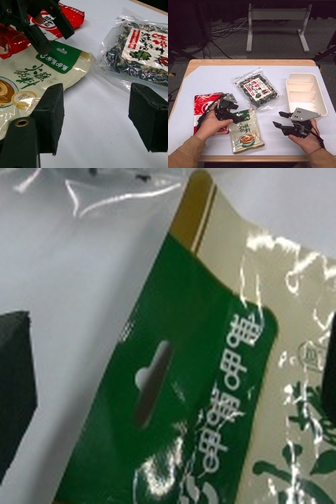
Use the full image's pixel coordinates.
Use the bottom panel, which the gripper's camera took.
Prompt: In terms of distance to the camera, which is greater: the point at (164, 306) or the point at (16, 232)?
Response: point at (16, 232)

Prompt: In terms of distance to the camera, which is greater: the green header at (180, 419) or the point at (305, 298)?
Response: point at (305, 298)

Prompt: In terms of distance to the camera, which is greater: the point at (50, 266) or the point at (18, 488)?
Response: point at (50, 266)

